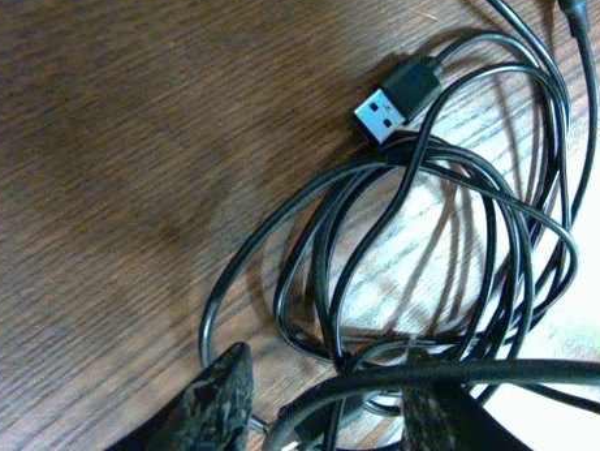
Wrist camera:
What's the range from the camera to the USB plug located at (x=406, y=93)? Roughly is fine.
13 centimeters
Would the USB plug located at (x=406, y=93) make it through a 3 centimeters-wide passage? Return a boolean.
true
